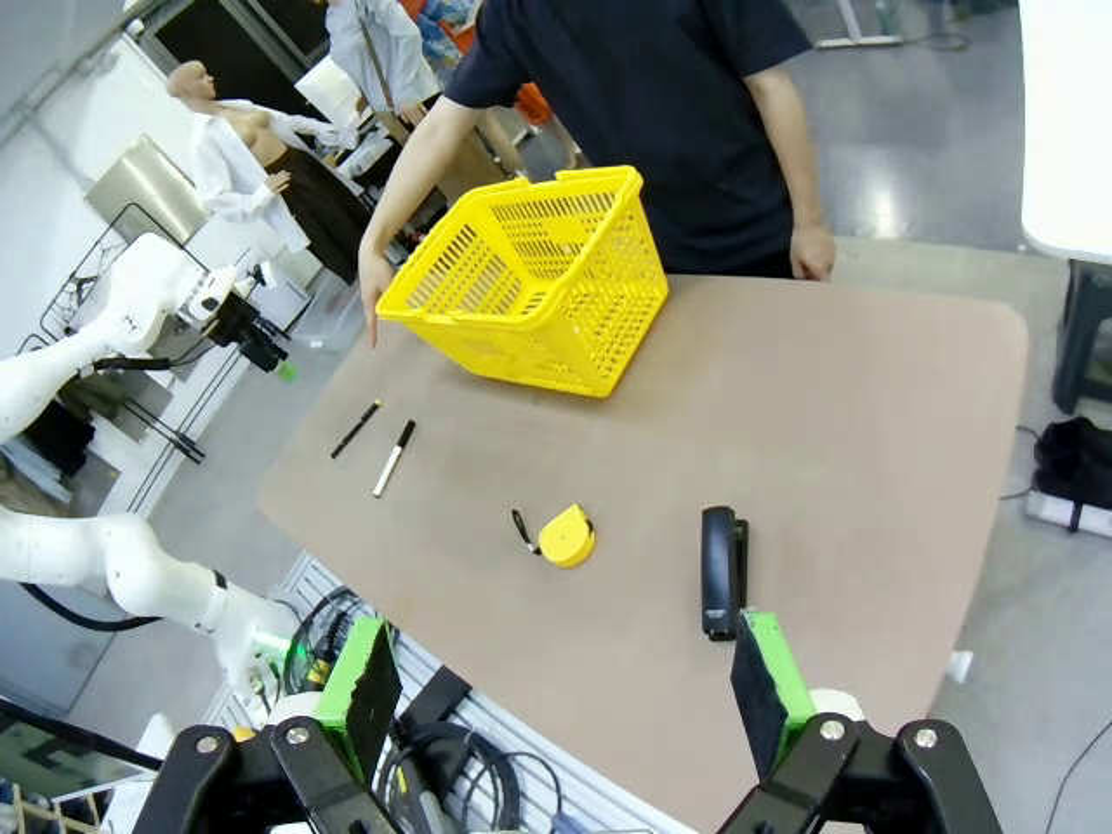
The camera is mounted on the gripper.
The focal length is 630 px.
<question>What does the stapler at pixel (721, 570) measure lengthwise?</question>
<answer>~12.0 centimetres</answer>
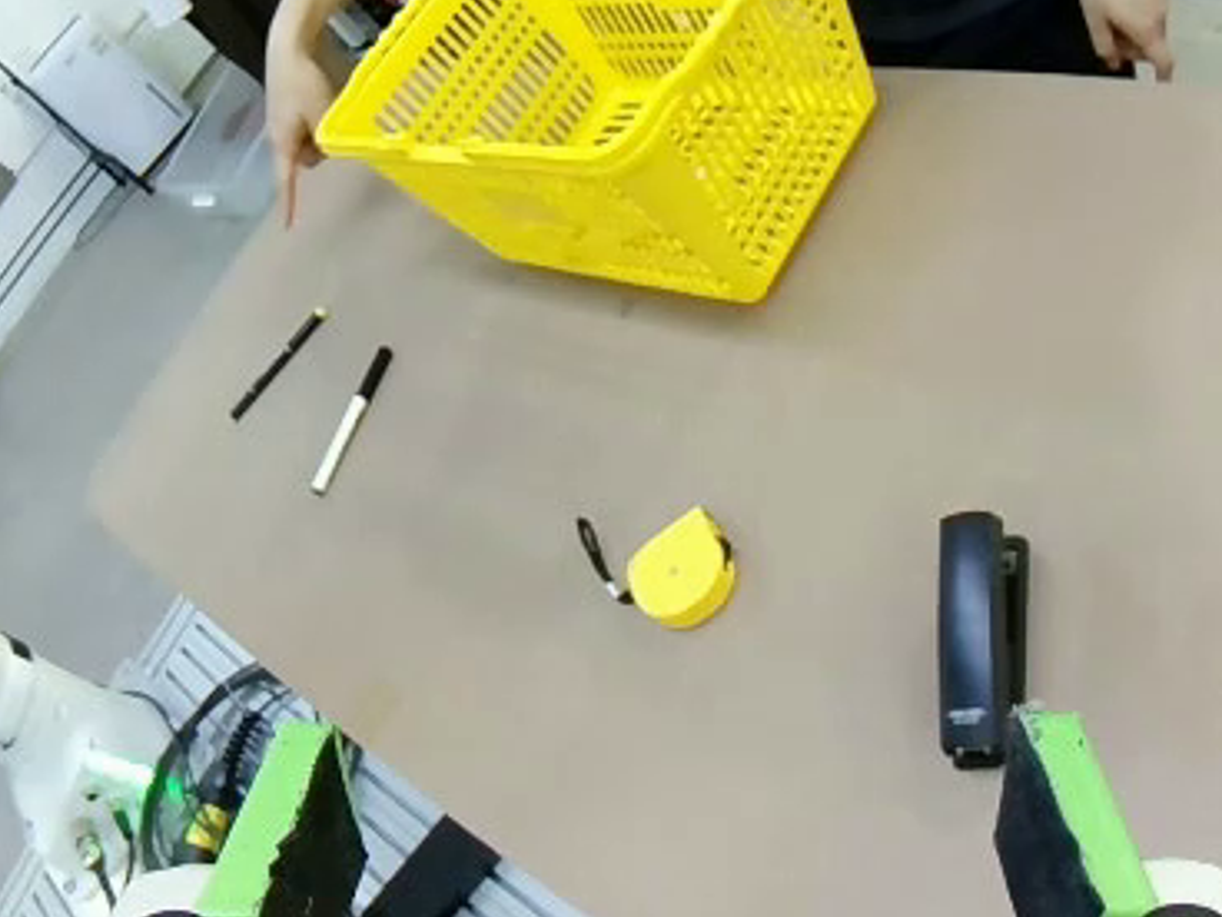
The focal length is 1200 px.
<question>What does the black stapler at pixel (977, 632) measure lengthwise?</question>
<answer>~11.8 centimetres</answer>
